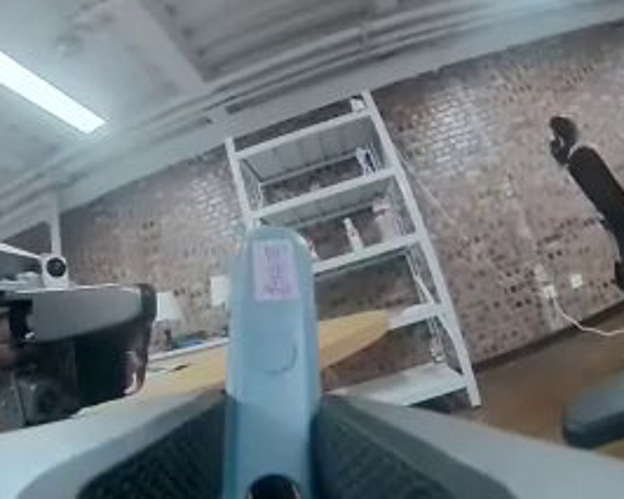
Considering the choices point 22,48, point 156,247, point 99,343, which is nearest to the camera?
point 99,343

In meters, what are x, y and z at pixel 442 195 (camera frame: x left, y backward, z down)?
(-0.960, -2.526, -0.385)

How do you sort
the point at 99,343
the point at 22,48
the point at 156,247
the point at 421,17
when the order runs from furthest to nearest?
1. the point at 156,247
2. the point at 421,17
3. the point at 22,48
4. the point at 99,343

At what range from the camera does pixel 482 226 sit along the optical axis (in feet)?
8.025

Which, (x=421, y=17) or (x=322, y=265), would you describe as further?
(x=421, y=17)

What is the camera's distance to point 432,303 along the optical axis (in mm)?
2221

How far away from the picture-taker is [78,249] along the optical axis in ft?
9.688

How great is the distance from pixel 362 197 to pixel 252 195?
0.841 m

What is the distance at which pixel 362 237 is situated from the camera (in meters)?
2.584

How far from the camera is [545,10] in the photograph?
8.127ft

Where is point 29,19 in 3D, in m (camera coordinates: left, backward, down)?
(1.783, -1.562, -1.444)

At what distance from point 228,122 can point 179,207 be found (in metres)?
0.845

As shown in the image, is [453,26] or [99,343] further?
[453,26]

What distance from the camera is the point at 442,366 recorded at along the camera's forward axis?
215.8cm

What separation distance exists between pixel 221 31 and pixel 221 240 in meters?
1.634

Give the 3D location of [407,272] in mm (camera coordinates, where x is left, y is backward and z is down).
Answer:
(-672, -2492, 170)

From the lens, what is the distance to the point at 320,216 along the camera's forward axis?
2.574 meters

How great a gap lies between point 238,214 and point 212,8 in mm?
1563

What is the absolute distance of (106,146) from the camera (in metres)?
2.654

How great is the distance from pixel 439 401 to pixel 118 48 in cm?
319.0

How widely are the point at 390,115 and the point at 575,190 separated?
1.535 m

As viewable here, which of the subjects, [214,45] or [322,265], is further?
[214,45]

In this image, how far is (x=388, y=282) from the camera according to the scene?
2.506 m
